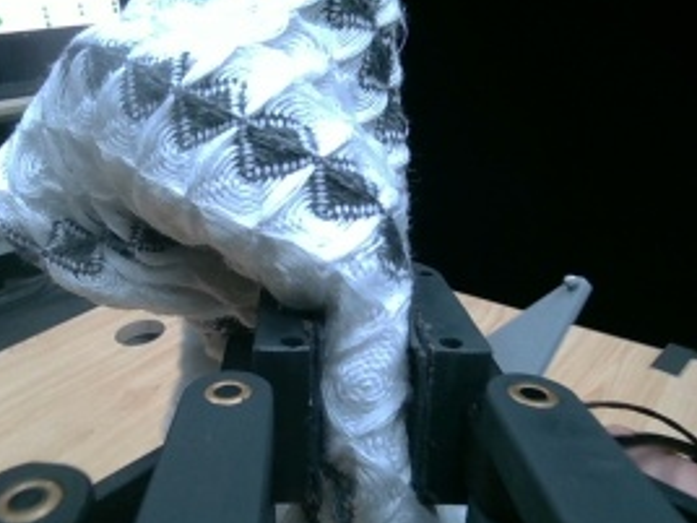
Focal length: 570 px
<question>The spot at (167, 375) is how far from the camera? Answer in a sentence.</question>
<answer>Judging by eye, the spot at (167, 375) is 0.480 meters from the camera.</answer>
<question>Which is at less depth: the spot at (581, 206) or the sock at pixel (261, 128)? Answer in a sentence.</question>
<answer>Between the spot at (581, 206) and the sock at pixel (261, 128), the one more in the foreground is the sock at pixel (261, 128).</answer>
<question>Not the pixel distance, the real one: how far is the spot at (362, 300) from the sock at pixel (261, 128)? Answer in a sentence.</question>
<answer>The segment joining the spot at (362, 300) and the sock at pixel (261, 128) has a length of 0.028 meters.</answer>
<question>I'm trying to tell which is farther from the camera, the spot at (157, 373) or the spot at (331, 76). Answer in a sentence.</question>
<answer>Depth comparison of the spot at (157, 373) and the spot at (331, 76): the farther is the spot at (157, 373).</answer>
